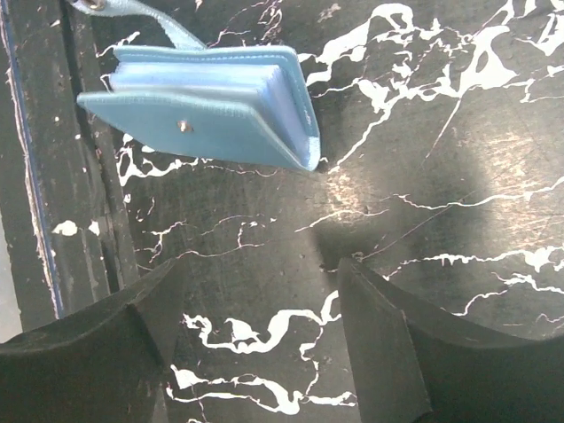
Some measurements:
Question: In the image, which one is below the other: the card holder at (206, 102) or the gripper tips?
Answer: The gripper tips.

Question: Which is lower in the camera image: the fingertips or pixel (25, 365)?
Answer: Pixel (25, 365).

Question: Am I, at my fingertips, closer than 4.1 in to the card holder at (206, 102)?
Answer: Yes.

